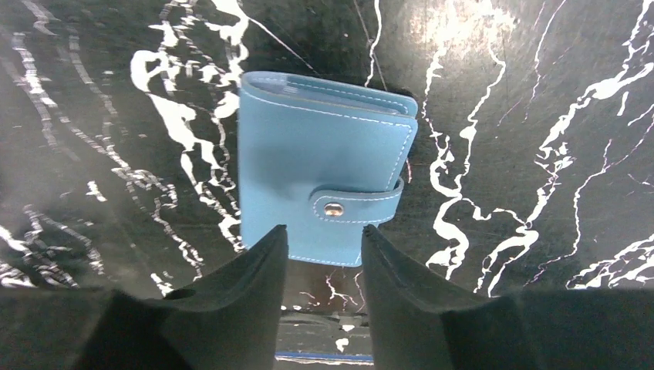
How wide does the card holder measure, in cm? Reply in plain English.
For the card holder, the width is 8.0 cm.
